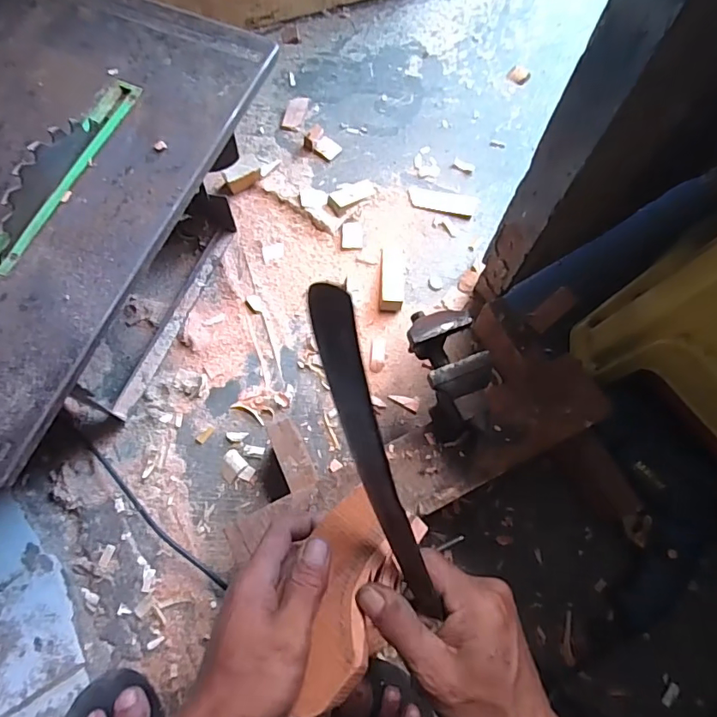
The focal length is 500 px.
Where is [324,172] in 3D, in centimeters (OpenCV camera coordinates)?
(-5.2, -27.9, 74.8)

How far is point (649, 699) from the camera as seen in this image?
52.2cm

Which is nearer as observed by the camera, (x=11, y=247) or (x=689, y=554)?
(x=11, y=247)

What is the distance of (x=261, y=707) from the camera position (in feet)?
0.877

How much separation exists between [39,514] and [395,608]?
1.579 feet

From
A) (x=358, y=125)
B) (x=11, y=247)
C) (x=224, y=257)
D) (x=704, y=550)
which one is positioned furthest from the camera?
(x=358, y=125)

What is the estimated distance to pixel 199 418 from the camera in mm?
619

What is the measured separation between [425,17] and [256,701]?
989 millimetres

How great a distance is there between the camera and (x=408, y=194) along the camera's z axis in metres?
0.737

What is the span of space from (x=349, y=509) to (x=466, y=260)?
46.4 centimetres

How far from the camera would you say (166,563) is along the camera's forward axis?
1.841 ft

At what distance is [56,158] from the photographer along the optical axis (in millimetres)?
432

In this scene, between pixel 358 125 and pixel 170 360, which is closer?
pixel 170 360

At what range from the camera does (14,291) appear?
40.6 centimetres

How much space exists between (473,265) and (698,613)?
47.7cm

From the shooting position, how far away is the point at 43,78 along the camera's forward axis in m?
0.485

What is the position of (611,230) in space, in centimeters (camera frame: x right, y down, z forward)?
(33.2, -16.8, 66.3)

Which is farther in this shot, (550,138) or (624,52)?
(550,138)

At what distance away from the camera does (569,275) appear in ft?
2.223

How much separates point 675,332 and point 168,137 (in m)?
0.526

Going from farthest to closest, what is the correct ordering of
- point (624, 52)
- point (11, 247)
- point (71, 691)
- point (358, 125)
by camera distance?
point (358, 125) → point (71, 691) → point (11, 247) → point (624, 52)

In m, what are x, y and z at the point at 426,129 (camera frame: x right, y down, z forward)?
(0.105, -0.357, 0.780)

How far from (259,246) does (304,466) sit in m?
0.338
